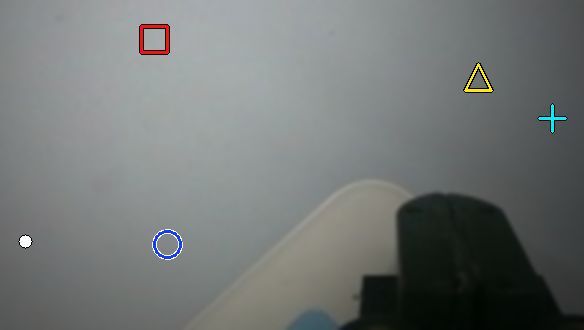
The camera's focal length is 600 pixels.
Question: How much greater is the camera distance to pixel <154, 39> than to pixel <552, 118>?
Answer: By about 3.3 cm.

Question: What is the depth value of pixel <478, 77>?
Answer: Estimated at 17.2 cm.

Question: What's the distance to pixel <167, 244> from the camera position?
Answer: About 15.7 cm from the camera.

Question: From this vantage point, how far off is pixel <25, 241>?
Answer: It's about 16.3 cm away.

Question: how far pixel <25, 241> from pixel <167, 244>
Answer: roughly 3.6 cm

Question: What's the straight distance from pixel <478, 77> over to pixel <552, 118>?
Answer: roughly 2.5 cm

